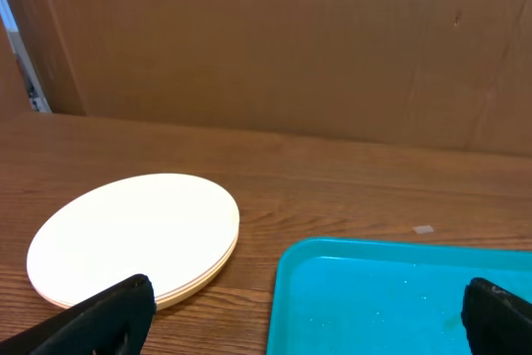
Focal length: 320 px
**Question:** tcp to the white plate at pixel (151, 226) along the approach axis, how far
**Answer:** 22.1 cm

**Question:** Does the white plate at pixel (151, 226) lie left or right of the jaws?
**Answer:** left

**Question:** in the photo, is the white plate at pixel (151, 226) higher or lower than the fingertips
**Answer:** higher

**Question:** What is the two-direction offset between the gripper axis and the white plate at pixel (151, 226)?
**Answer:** 17.4 cm to the left; 13.0 cm down

